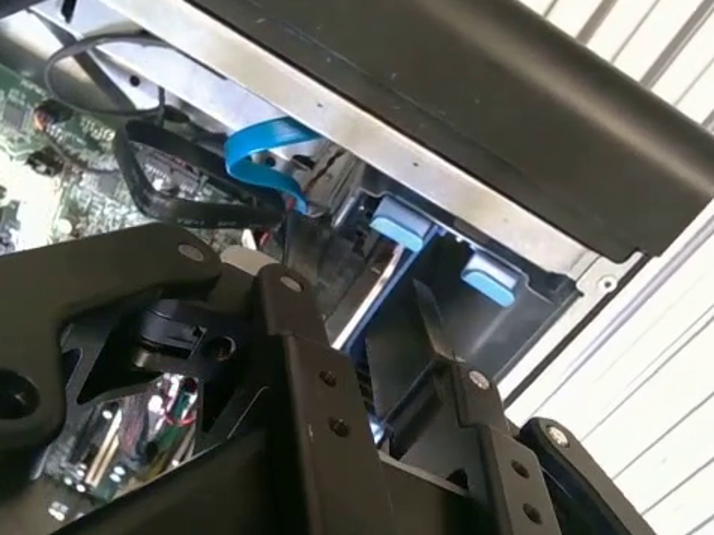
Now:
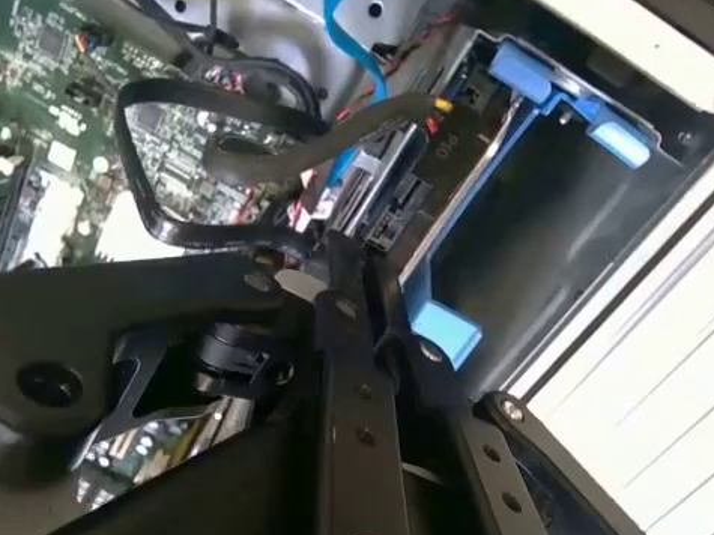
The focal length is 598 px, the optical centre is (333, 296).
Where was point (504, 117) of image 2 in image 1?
[395, 250]
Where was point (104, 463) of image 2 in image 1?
[81, 489]
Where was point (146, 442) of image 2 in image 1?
[119, 471]
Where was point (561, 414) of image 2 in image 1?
hidden
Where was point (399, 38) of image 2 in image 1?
[316, 150]
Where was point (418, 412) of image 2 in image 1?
on the gripper
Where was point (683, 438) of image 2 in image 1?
[622, 472]
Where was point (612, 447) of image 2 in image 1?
hidden
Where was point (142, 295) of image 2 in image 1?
on the gripper
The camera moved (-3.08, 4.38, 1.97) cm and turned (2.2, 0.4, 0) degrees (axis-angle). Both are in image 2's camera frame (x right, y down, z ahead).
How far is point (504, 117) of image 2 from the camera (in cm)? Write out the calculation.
Same point in image 1: (395, 250)
Lens distortion: small
Without the rotation = (395, 250) rotated by (-2.2, -0.4, 0) degrees = (391, 273)
Shift in y = 273 − 117 = 156 px
Pixels from centre = 273 − 296 = -23 px
Depth = (focal length × move down − pixels from centre × move ahead) ÷ shift = (598 × 4.38 − (-23) × 1.97) ÷ 156 = (2619.24 − (-45.31)) ÷ 156 = 2664.55 ÷ 156 = 17.1 cm
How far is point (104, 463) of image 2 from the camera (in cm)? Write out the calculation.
Same point in image 1: (81, 489)
Lens distortion: small
Without the rotation = (81, 489) rotated by (-2.2, -0.4, 0) degrees = (73, 515)
Shift in y = 515 − 463 = 52 px
Pixels from centre = 515 − 296 = 219 px
Depth = (focal length × move down − pixels from centre × move ahead) ÷ shift = (598 × 4.38 − 219 × 1.97) ÷ 52 = (2619.24 − 431.43) ÷ 52 = 2187.81 ÷ 52 = 42.1 cm
